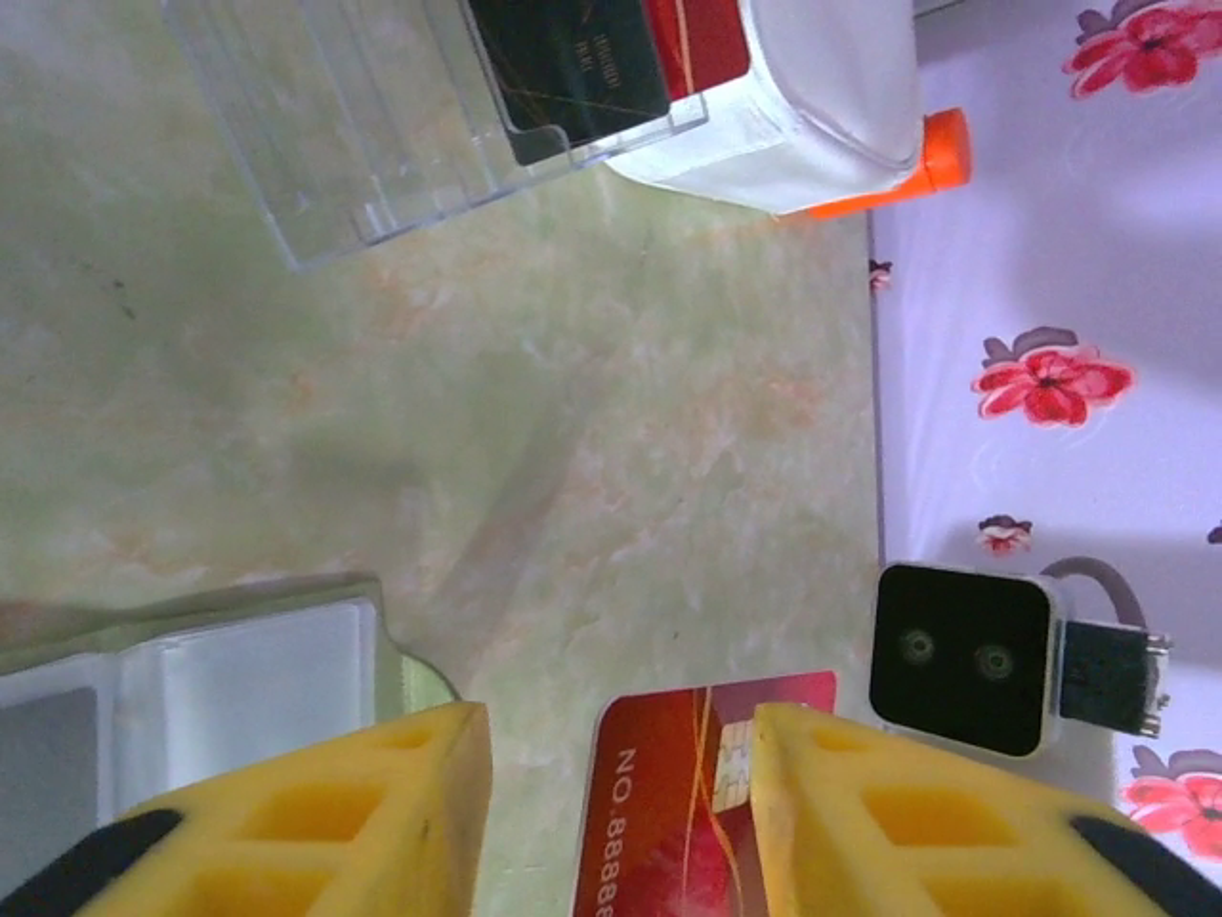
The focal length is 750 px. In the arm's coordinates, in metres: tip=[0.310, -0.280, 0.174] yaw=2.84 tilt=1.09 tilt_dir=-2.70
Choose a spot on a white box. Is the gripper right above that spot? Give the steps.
White box: pixel (831, 96)
Spot straight below the gripper: (108, 619)
Offset right in the image ≈ 0.249 m
Offset up in the image ≈ 0.240 m
Image right, in the arm's axes = (cos(yaw), sin(yaw)) = (cos(2.84), sin(2.84)) = (-0.955, 0.297)
Image up, in the arm's axes = (-sin(yaw), cos(yaw)) = (-0.297, -0.955)
Move = offset right × image right + offset up × image up = 0.249 × (-0.955, 0.297) + 0.240 × (-0.297, -0.955) = (-0.309, -0.155) m
New position = tip + move = (0.310, -0.280) + (-0.309, -0.155) = (0.001, -0.435) m
Distance to move = √((-0.309)² + (-0.155)²) = 0.346 m
Lined up (within 0.02 m)? 0.346 ≥ 0.02, so no
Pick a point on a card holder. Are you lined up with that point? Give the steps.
Card holder: pixel (392, 163)
Spot straight below the gripper: (108, 619)
Offset right in the image ≈ 0.073 m
Offset up in the image ≈ 0.154 m
Image right, in the arm's axes = (cos(yaw), sin(yaw)) = (cos(2.84), sin(2.84)) = (-0.955, 0.297)
Image up, in the arm's axes = (-sin(yaw), cos(yaw)) = (-0.297, -0.955)
Move = offset right × image right + offset up × image up = 0.073 × (-0.955, 0.297) + 0.154 × (-0.297, -0.955) = (-0.115, -0.125) m
New position = tip + move = (0.310, -0.280) + (-0.115, -0.125) = (0.195, -0.405) m
Distance to move = √((-0.115)² + (-0.125)²) = 0.170 m
Lined up (within 0.02 m)? 0.170 ≥ 0.02, so no
